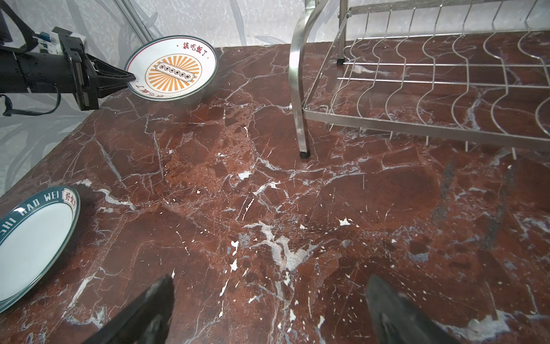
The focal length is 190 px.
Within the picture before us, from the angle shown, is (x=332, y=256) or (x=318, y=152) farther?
(x=318, y=152)

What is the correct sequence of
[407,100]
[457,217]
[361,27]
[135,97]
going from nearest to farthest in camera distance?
[457,217], [407,100], [361,27], [135,97]

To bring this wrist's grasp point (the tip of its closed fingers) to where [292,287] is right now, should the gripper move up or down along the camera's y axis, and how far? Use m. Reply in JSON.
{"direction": "down", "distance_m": 0.066}

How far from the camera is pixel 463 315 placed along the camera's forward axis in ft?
0.555

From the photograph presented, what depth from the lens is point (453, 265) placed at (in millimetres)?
188

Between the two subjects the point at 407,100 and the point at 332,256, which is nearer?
the point at 332,256

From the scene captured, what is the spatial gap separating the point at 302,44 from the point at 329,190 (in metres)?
0.165

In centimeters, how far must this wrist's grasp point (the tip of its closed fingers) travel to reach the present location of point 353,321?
14.5

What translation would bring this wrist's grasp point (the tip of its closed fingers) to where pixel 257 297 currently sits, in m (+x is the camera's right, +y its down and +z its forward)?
(-0.013, 0.078, 0.118)

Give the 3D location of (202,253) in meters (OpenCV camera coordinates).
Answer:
(-0.087, 0.098, 0.254)

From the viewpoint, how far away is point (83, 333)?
0.774 feet

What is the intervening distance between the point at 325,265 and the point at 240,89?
14.77 inches

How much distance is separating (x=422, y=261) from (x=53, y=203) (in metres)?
0.587

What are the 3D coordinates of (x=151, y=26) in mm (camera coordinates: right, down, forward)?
(-405, -471, 665)

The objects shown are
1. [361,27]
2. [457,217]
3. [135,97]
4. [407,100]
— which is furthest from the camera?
[135,97]

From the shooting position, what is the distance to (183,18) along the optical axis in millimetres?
597

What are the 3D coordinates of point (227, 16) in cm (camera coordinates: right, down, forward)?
(-11.4, -40.9, 53.9)

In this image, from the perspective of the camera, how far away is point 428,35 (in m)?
0.375

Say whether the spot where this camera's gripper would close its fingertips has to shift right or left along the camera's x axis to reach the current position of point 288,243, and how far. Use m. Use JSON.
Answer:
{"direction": "right", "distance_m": 0.024}

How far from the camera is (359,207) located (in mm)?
238

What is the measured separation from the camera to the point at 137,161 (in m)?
0.387

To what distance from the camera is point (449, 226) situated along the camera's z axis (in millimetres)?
206

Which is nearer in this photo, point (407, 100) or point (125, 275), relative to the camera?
point (125, 275)

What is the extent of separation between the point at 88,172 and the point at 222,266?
0.376 meters

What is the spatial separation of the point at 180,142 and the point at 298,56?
0.284 metres

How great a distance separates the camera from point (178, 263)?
10.04 inches

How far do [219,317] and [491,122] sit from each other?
41.2 centimetres
